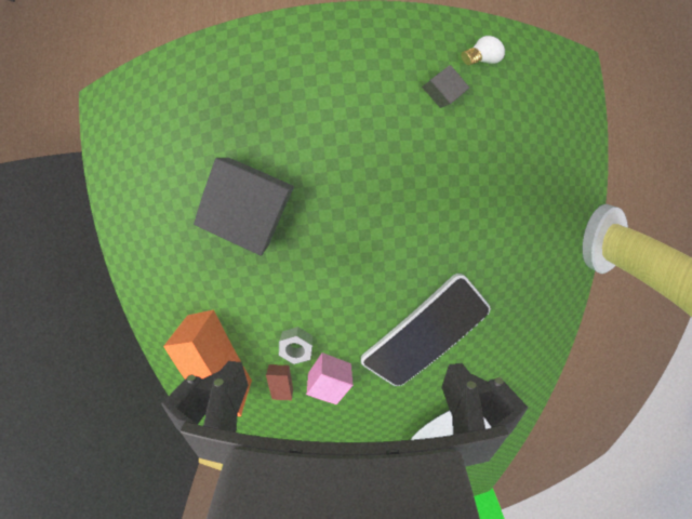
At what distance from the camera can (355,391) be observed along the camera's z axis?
311 millimetres

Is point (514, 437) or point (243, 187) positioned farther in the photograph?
point (514, 437)

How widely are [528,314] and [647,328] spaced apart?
2601 mm

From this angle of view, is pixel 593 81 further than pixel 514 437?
No

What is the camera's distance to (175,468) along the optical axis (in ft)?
1.87

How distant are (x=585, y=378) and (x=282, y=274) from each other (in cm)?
229.9

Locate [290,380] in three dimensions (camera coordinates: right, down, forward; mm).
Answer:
(-63, 137, 290)

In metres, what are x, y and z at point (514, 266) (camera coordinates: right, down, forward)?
(0.182, 0.008, 0.261)

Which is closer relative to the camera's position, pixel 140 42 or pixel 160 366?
pixel 160 366

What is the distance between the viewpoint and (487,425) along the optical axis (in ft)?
1.18

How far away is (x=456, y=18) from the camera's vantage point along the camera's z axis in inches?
6.74

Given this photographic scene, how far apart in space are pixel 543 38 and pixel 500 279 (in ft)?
0.91

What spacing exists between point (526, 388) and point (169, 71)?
0.61 metres

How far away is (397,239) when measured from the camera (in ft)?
0.80

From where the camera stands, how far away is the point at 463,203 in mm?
236

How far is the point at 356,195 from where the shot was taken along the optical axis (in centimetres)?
22.9

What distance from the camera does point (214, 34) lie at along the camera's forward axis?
168mm
